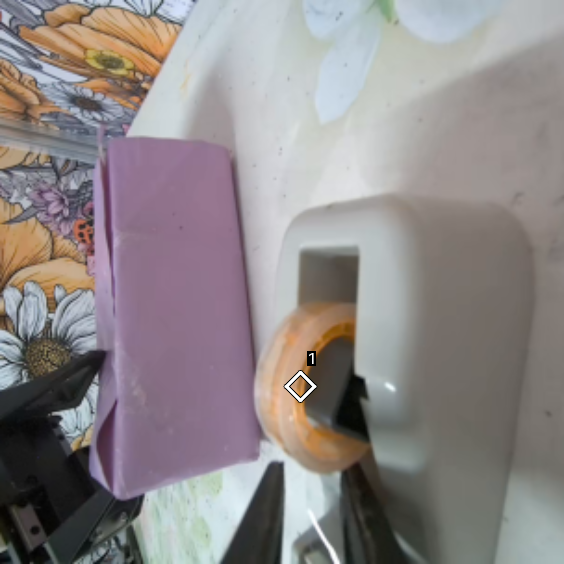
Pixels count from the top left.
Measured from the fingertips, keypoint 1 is 3 centimetres away.
